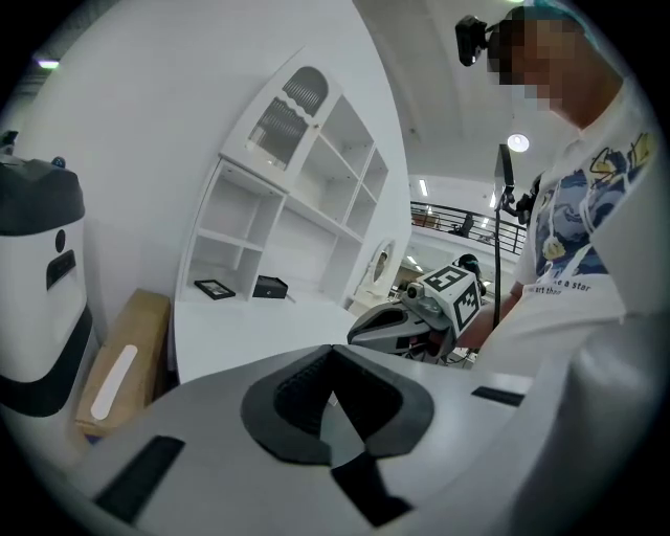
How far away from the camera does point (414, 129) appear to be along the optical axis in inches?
135.45

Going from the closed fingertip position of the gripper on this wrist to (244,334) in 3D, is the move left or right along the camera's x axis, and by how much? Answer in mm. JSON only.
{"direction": "left", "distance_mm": 287}

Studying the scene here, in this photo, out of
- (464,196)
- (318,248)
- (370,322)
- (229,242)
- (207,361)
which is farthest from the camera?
(464,196)

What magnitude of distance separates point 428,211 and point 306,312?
17.010 ft

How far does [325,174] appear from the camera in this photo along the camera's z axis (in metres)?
0.928

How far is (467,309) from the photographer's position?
0.189 meters

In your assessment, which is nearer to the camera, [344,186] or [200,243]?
[200,243]

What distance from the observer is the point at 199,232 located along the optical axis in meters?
0.407

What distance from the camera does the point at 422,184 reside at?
15.253 ft

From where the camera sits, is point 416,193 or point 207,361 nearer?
point 207,361

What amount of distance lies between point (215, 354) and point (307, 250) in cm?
85.0

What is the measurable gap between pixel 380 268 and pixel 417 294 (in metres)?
1.870

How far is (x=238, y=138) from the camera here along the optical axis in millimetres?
369

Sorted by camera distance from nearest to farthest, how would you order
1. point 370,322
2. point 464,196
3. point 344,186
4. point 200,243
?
point 370,322 → point 200,243 → point 344,186 → point 464,196

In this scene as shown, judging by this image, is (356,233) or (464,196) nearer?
(356,233)

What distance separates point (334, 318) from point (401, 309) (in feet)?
2.289

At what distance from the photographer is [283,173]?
52.9cm

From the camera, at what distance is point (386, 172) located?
3.467 feet

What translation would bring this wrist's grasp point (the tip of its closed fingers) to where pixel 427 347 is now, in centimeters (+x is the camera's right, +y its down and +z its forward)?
(12.7, 6.2, 8.6)

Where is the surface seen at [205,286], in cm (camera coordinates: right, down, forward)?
(-52.7, 7.6, 54.2)

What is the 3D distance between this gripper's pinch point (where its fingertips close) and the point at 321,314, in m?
0.789

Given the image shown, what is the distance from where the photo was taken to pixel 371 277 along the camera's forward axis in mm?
1828

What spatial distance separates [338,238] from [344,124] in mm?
804

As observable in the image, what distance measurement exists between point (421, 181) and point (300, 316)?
5951 mm

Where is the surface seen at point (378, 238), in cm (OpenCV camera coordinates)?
(48.8, -32.8, 169.3)

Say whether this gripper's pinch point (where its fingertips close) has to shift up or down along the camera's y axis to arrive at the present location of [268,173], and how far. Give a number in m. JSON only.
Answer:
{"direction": "up", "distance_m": 0.390}

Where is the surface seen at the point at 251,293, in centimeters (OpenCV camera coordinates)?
(-34.8, 11.0, 61.9)
